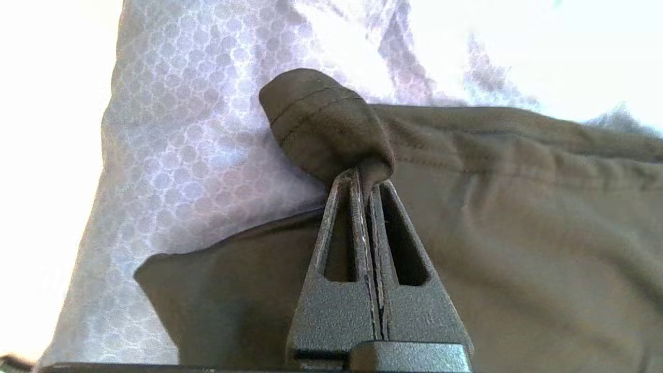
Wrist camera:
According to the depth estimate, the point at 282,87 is 133 mm from the camera.
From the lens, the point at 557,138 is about 193 mm away.
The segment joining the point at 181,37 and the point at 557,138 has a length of 204 mm.
